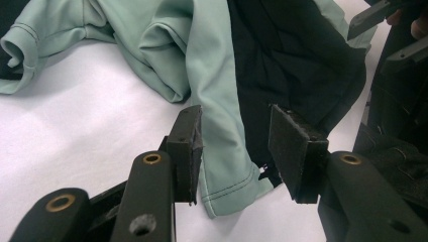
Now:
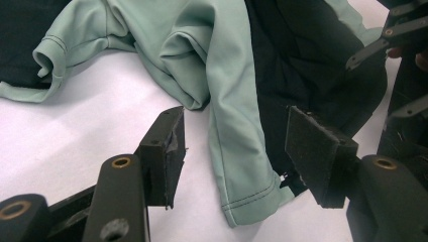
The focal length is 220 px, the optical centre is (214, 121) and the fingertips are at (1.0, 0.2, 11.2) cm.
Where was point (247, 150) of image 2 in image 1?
[226, 142]
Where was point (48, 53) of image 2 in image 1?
[18, 42]
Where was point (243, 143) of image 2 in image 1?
[222, 135]
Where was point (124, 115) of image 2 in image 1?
[103, 107]
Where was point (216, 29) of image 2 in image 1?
[195, 21]
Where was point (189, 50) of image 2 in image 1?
[169, 42]
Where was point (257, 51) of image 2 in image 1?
[238, 44]
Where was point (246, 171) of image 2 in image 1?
[225, 163]
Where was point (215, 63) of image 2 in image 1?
[194, 55]
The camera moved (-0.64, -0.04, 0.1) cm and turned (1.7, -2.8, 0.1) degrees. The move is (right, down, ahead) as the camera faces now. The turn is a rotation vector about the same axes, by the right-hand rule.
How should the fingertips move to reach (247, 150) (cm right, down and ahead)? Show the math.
Match in image 1: (226, 142)
Lens distortion: small
With the camera's turn undone = (226, 142) rotated by (-1.7, 2.8, -0.1) degrees = (237, 149)
Disparity in x = 237 − 247 = -10 px
Pixels from centre = 237 − 214 = 23 px
Depth = (focal length × move right − pixels from centre × move ahead) ÷ disparity = (220 × (-0.64) − 23 × 0.1) ÷ (-10) = (-140.8 − 2.3) ÷ (-10) = -143.1 ÷ (-10) = 14.3 cm
Right of the camera = (x − centre x) × depth ÷ focal length = (247 − 214) × 14.3 ÷ 220 = 2.1 cm
Down from the camera = (y − centre y) × depth ÷ focal length = (150 − 121) × 14.3 ÷ 220 = 1.9 cm
Offset = (right, down, depth) − fingertips = (2.1, 1.9, 14.3) − (1.0, 0.2, 11.2) = (1.1, 1.7, 3.1) cm
Would closing now pinch that exact spot? no
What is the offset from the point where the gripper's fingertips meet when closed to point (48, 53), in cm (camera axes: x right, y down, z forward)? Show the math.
Match in image 1: (18, 42)
Lens distortion: small
With the camera's turn undone = (18, 42) rotated by (-1.7, 2.8, -0.1) degrees = (38, 53)
Disparity in x = 38 − 48 = -10 px
Pixels from centre = 38 − 214 = -176 px
Depth = (focal length × move right − pixels from centre × move ahead) ÷ disparity = (220 × (-0.64) − (-176) × 0.1) ÷ (-10) = (-140.8 − (-17.6)) ÷ (-10) = -123.2 ÷ (-10) = 12.3 cm
Right of the camera = (x − centre x) × depth ÷ focal length = (48 − 214) × 12.3 ÷ 220 = -9.3 cm
Down from the camera = (y − centre y) × depth ÷ focal length = (53 − 121) × 12.3 ÷ 220 = -3.8 cm
Offset = (right, down, depth) − fingertips = (-9.3, -3.8, 12.3) − (1.0, 0.2, 11.2) = (-10.3, -4.0, 1.1) cm
Would closing now pinch that exact spot? no
